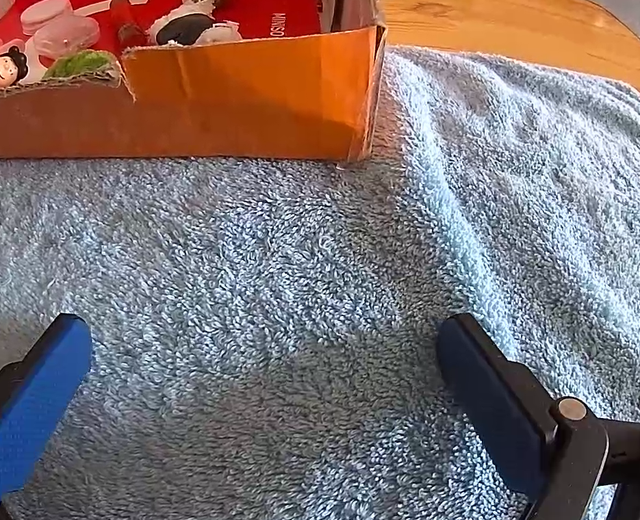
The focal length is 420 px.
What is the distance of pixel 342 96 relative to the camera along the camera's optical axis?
125 mm

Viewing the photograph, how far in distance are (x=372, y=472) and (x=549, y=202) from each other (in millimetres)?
120

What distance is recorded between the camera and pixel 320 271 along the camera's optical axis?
5.01 inches

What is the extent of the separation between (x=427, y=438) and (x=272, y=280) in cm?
6.3

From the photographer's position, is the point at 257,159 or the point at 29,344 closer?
the point at 29,344

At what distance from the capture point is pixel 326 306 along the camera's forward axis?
4.77 inches

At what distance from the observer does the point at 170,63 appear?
0.099 metres

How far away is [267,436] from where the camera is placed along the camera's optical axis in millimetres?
99

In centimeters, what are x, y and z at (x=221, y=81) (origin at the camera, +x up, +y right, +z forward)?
(5.0, -2.7, 11.0)

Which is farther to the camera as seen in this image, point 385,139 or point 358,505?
point 385,139

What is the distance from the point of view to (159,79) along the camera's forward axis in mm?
103

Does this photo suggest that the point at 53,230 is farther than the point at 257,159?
No

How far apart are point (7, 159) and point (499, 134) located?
0.716ft

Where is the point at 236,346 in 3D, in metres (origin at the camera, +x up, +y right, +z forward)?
(-0.024, -0.022, 0.112)

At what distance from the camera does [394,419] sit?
0.104 m

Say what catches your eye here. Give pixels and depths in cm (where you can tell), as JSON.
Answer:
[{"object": "black-and-white plush", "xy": [190, 27], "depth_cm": 16.3}, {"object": "clear round container", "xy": [64, 36]}, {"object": "orange cardboard box", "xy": [252, 105], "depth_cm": 12.2}, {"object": "round wooden table", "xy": [505, 2], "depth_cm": 29.9}, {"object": "blue towel", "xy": [334, 276], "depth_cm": 12.7}]

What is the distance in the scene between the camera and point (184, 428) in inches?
3.87

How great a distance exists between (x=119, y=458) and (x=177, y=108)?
0.103m
